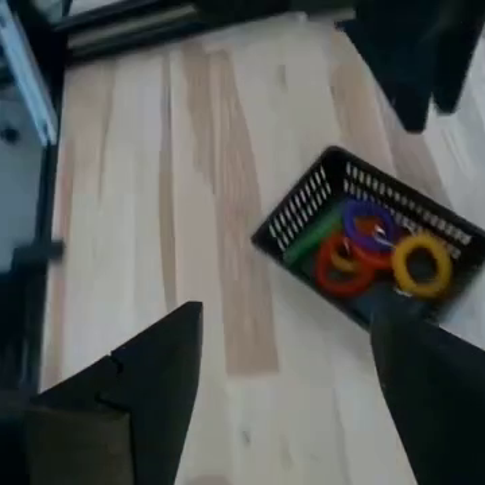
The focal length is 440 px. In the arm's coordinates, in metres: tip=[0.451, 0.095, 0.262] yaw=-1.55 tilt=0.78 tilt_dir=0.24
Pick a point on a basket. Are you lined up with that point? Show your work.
Basket: pixel (373, 256)
Where the gripper would land, going straight down: (331, 395)
Gap right in the image ~ 0.042 m
Gap up in the image ~ 0.104 m
Image right, in the arm's axes = (cos(yaw), sin(yaw)) = (cos(-1.55), sin(-1.55)) = (0.021, -1.000)
Image up, in the arm's axes = (-sin(yaw), cos(yaw)) = (1.000, 0.021)
Move = gap right * image right + gap up * image up = 0.042 * (0.021, -1.000) + 0.104 * (1.000, 0.021) = (0.105, -0.040) m
New position = tip + move = (0.451, 0.095) + (0.105, -0.040) = (0.556, 0.055) m
Distance to move = sqrt(0.105**2 + (-0.040)**2) = 0.112 m
Lined up (within 0.02 m)? 0.112 >= 0.02, so no
